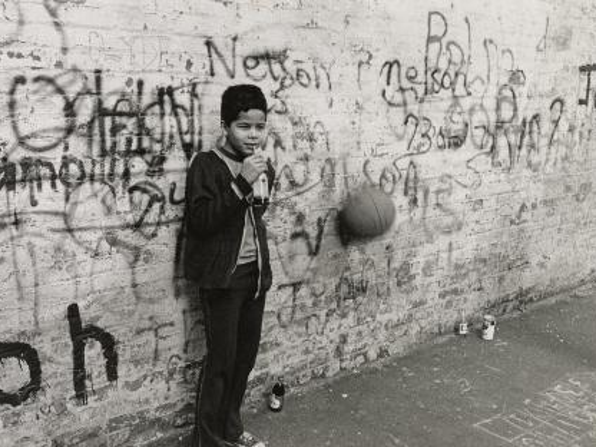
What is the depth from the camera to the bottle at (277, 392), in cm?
446.1
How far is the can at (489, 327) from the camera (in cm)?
587.1
